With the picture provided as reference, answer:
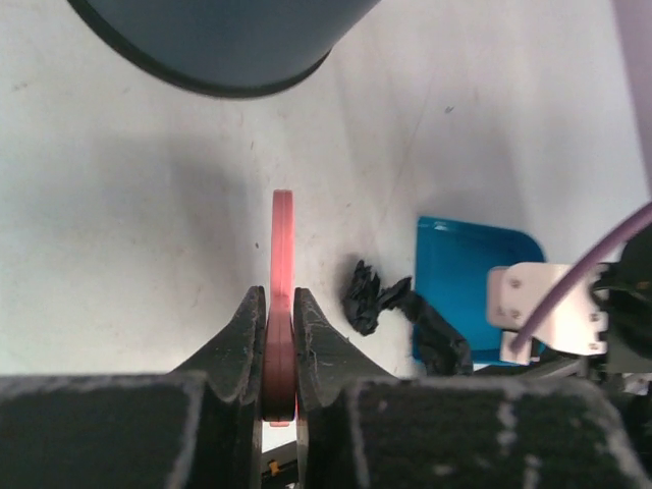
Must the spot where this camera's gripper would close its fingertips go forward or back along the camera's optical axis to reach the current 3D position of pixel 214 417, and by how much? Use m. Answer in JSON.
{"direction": "back", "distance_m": 0.113}

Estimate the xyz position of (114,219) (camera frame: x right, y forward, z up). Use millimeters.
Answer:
(-134, 267, 16)

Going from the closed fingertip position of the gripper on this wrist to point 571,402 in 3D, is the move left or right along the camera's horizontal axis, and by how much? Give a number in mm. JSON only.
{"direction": "right", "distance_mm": 34}

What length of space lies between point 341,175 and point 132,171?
0.17 m

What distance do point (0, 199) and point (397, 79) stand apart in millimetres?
331

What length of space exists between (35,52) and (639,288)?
0.36 meters

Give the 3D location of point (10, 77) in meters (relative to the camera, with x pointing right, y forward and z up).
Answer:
(-0.187, 0.243, 0.099)

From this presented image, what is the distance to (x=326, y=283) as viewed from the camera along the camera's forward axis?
1.133ft

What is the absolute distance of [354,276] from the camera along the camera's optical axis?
35.1 cm

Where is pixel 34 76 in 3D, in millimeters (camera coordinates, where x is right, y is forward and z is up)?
(-177, 250, 102)

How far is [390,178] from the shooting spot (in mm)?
392

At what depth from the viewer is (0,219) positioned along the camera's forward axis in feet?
0.77

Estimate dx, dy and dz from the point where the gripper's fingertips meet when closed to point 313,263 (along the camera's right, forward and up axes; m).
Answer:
(0.004, 0.193, 0.004)

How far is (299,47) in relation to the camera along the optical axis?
279 millimetres

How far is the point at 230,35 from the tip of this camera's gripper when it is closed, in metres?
0.17

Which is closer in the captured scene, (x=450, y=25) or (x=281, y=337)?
(x=281, y=337)

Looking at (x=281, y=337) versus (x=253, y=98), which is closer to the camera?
(x=281, y=337)

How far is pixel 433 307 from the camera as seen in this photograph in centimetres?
36.9

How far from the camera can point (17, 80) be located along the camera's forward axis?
0.24 metres

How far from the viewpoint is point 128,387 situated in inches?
1.33

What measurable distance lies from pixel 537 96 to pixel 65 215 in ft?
1.66

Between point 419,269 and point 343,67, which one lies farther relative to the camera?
point 419,269

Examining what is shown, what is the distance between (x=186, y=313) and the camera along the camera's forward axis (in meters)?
0.28

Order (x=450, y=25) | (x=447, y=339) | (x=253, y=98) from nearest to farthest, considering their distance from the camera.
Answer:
1. (x=253, y=98)
2. (x=447, y=339)
3. (x=450, y=25)

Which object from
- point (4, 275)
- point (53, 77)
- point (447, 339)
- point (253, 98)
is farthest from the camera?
point (447, 339)

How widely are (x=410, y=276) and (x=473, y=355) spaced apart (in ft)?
0.34

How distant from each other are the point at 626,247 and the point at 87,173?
0.31 metres
